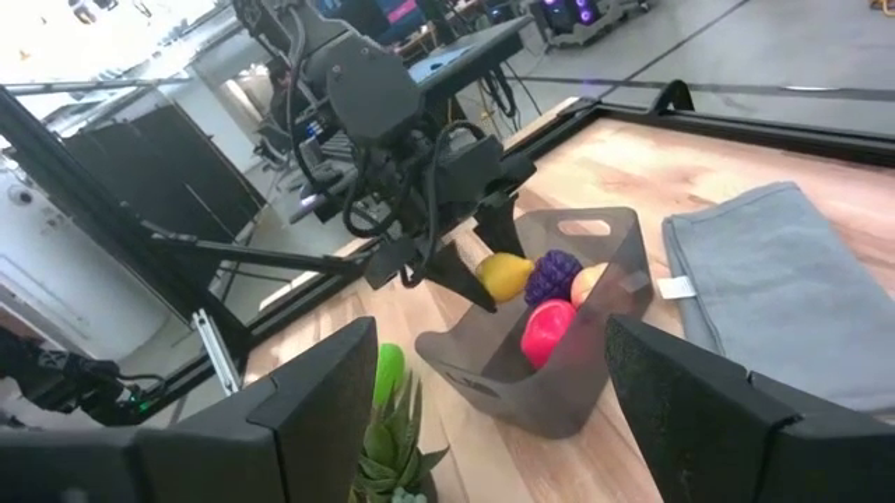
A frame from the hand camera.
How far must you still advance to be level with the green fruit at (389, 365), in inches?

approximately 12.0 in

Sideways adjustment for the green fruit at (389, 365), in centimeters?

7.3 cm left

